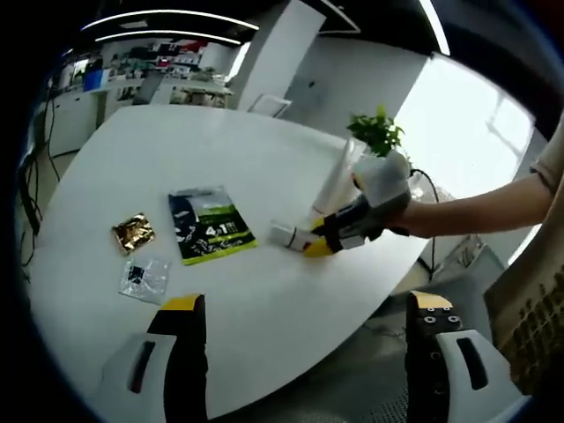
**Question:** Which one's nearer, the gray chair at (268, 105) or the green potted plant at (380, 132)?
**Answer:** The green potted plant.

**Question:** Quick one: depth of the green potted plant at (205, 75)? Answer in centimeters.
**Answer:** 280.8 cm.

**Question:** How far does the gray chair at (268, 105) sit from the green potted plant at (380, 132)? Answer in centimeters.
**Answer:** 79.6 cm.

